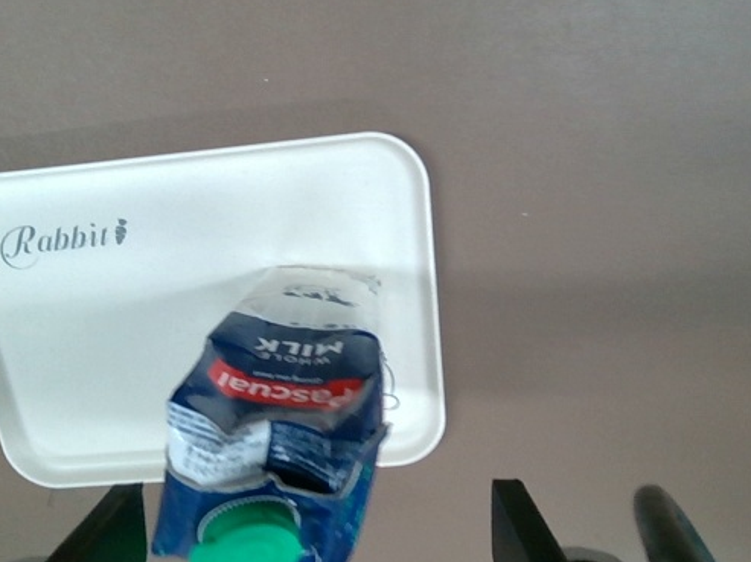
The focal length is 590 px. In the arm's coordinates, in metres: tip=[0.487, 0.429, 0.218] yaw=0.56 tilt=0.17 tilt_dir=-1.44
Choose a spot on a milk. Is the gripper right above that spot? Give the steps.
Milk: pixel (276, 428)
Spot straight below the gripper: (328, 439)
Error right in the image ≈ -0.016 m
Error up in the image ≈ 0.006 m
Image right, in the arm's axes = (cos(yaw), sin(yaw)) = (cos(0.56), sin(0.56)) = (0.847, 0.531)
Image up, in the arm's axes = (-sin(yaw), cos(yaw)) = (-0.531, 0.847)
Move = error right × image right + error up × image up = -0.016 × (0.847, 0.531) + 0.006 × (-0.531, 0.847) = (-0.017, -0.003) m
Goal = tip + move = (0.487, 0.429) + (-0.017, -0.003) = (0.470, 0.426) m
Length of the move = √((-0.017)² + (-0.003)²) = 0.017 m
Lined up (within 0.02 m)? 0.017 < 0.02, so yes
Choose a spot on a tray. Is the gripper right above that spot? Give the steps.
Tray: pixel (95, 337)
Spot straight below the gripper: (328, 439)
Error right in the image ≈ -0.174 m
Error up in the image ≈ -0.037 m, after correcting for the viewing angle (in raw pixels, the point is above the landing spot)
Image right, in the arm's axes = (cos(yaw), sin(yaw)) = (cos(0.56), sin(0.56)) = (0.847, 0.531)
Image up, in the arm's axes = (-sin(yaw), cos(yaw)) = (-0.531, 0.847)
Move = error right × image right + error up × image up = -0.174 × (0.847, 0.531) + (-0.037) × (-0.531, 0.847) = (-0.128, -0.124) m
Goal = tip + move = (0.487, 0.429) + (-0.128, -0.124) = (0.359, 0.305) m
Length of the move = √((-0.128)² + (-0.124)²) = 0.178 m
Lined up (within 0.02 m)? 0.178 ≥ 0.02, so no
